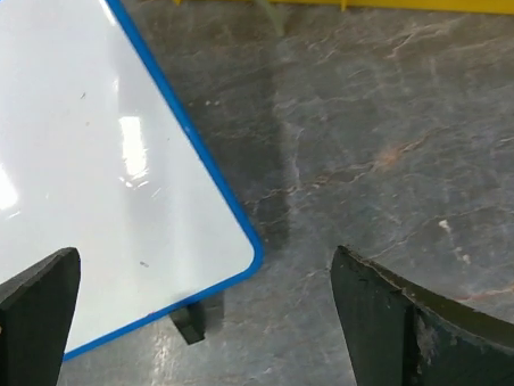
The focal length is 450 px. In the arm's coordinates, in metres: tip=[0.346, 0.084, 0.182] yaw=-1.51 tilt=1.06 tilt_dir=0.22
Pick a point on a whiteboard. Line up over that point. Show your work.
Whiteboard: at (26, 132)
Going straight down, the gripper lands at: (271, 266)
Gap right in the picture ≈ -0.116 m
Gap up in the picture ≈ 0.072 m
Picture right, in the arm's axes = (cos(yaw), sin(yaw)) = (cos(-1.51), sin(-1.51)) = (0.061, -0.998)
Picture up, in the arm's axes = (-sin(yaw), cos(yaw)) = (0.998, 0.061)
Move = gap right × picture right + gap up × picture up = -0.116 × (0.061, -0.998) + 0.072 × (0.998, 0.061) = (0.065, 0.120) m
Goal = tip + move = (0.346, 0.084) + (0.065, 0.120) = (0.411, 0.204) m
Distance to move = √(0.065² + 0.120²) = 0.136 m
Lined up before the move (within 0.02 m)? 0.136 ≥ 0.02, so no
